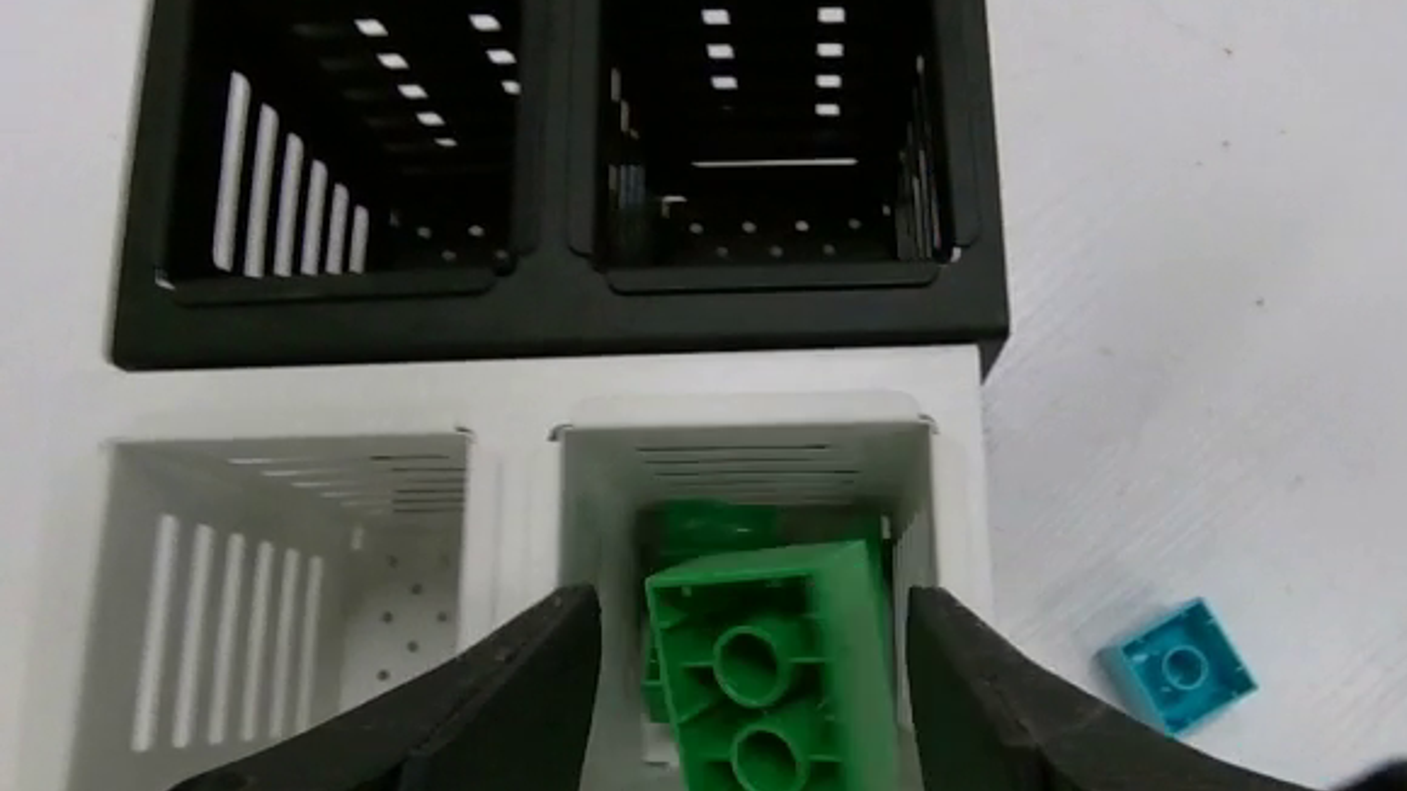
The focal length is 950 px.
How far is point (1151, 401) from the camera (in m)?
0.32
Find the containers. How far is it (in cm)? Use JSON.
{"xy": [539, 343], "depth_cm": 19.4}
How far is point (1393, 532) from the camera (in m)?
0.31
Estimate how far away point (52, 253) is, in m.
0.34
